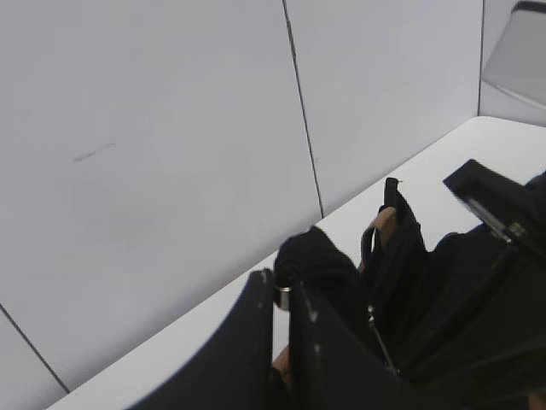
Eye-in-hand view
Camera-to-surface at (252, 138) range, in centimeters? 51.1 centimetres.
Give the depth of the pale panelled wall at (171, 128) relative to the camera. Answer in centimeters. 44.1 centimetres.
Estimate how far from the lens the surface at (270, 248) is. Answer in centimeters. 59.3 centimetres.
